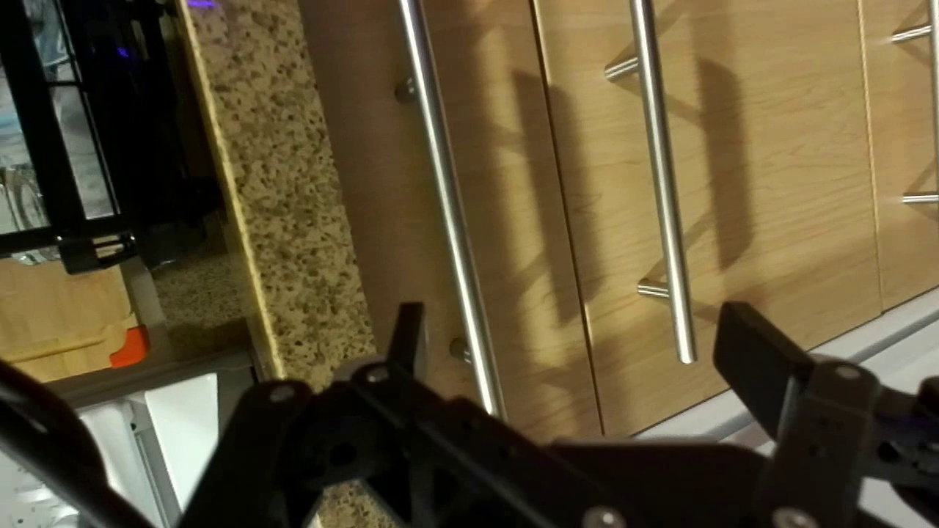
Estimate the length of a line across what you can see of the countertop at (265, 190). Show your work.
Physical span ≈ 4.1 cm
Edges: (226, 199), (336, 175)
Span in the image = sqrt((336 - 226)^2 + (199 - 175)^2) = 113 px
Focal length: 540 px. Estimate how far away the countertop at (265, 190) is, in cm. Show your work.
Distance from the camera = focal length * physical span / span in the image = 540 * 4.1 / 113 = 19.6 cm
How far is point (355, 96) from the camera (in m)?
0.245
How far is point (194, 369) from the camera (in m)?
0.698
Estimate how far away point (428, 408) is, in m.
0.097
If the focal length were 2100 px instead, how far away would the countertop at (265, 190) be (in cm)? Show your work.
Distance from the camera = focal length * physical span / span in the image = 2100 * 4.1 / 113 = 76.2 cm
